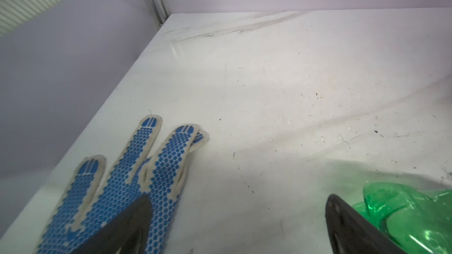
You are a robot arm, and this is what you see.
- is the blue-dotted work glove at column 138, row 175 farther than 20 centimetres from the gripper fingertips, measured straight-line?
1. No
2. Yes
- 1
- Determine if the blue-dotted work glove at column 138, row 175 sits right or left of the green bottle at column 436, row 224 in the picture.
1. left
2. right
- 1
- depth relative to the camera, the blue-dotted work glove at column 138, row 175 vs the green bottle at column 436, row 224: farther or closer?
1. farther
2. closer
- 1
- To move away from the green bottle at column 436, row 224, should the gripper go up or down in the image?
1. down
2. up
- 2
